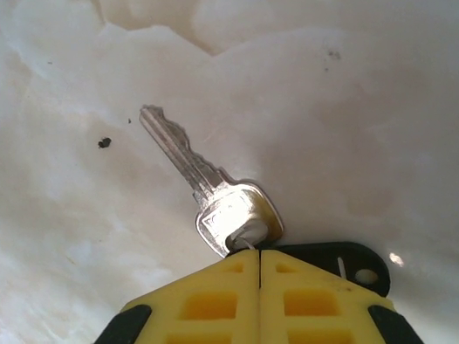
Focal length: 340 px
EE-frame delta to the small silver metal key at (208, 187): 15 mm left, 16 mm up, 16 mm forward
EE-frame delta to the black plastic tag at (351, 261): 24 mm right, 3 mm up, 1 mm back
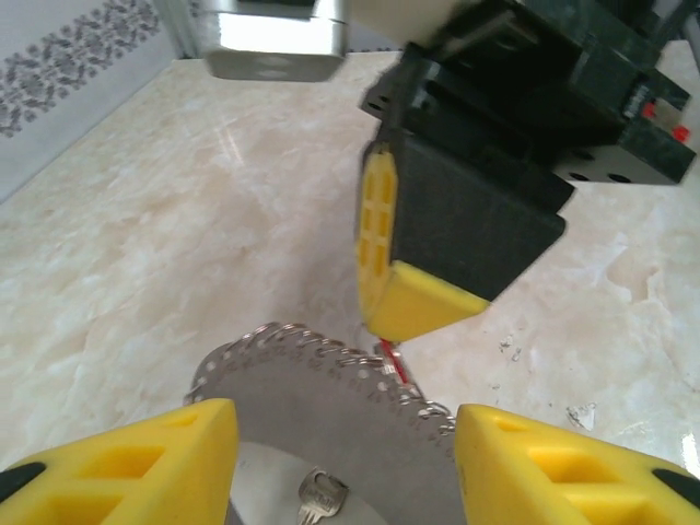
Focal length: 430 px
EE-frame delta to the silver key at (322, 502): 12 mm left, 136 mm down, 77 mm forward
